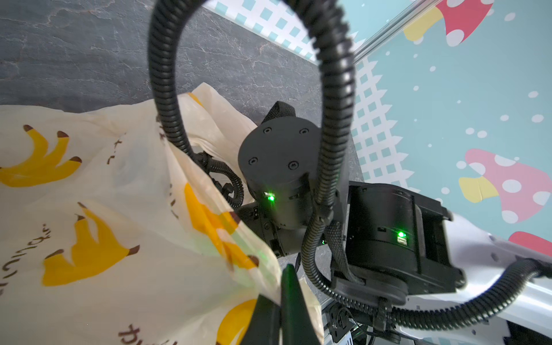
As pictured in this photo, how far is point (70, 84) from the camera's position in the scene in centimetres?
27.7

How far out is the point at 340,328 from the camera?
453 mm

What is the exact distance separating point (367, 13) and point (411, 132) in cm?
40.4

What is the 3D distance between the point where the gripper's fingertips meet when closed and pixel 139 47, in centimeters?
44.2

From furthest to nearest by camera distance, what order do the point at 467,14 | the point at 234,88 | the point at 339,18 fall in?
the point at 467,14 → the point at 234,88 → the point at 339,18

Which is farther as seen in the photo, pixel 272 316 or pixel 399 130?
pixel 399 130

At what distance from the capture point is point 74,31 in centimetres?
29.7

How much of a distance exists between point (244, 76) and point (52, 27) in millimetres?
325

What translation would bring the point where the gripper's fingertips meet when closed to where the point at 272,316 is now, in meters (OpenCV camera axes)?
(-0.002, -0.004, -0.030)

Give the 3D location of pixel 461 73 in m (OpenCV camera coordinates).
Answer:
(0.539, -0.258, 0.571)

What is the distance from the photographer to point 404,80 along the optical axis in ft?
2.24

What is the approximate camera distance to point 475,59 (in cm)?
54.9

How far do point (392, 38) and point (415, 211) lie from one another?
0.80 m

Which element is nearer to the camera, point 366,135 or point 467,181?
point 467,181

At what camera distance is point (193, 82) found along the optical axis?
401 mm

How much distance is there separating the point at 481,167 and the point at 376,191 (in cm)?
62.2

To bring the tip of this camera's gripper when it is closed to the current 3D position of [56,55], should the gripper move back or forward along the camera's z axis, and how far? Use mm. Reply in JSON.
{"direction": "forward", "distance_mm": 182}

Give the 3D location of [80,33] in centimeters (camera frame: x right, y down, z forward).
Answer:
(-31.2, -19.4, 30.1)

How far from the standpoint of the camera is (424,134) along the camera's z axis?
639 mm

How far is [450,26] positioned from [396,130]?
0.32 meters

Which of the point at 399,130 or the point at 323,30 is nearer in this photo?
the point at 323,30

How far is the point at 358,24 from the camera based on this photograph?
674mm

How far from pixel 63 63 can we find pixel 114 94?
6.4 centimetres

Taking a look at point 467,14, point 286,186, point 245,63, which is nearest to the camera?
point 286,186

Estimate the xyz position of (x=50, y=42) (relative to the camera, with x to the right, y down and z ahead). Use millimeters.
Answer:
(-328, -165, 276)

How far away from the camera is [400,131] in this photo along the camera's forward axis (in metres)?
0.69

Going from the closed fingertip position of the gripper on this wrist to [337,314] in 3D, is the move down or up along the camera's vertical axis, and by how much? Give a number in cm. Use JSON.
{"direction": "down", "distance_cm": 27.7}
